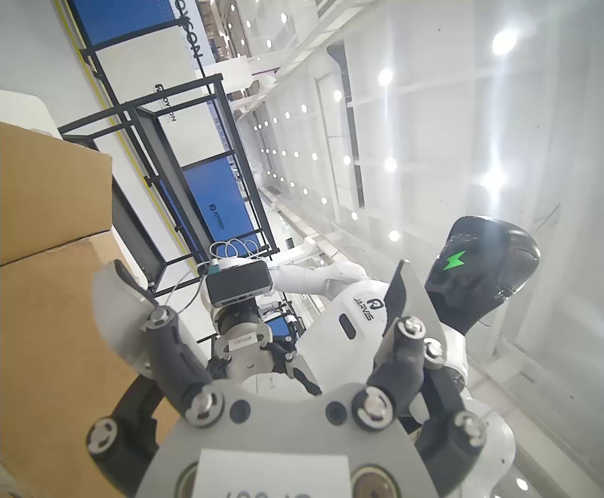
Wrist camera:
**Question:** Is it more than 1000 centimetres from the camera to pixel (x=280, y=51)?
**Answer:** No.

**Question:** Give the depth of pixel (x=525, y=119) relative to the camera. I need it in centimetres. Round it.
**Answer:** 308 centimetres.

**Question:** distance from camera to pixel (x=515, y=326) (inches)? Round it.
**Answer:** 175 inches.

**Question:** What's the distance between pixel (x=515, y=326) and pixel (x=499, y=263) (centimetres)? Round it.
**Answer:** 610 centimetres.

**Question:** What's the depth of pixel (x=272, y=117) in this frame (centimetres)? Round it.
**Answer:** 752 centimetres.

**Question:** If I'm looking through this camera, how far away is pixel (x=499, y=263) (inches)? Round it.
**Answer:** 17 inches.

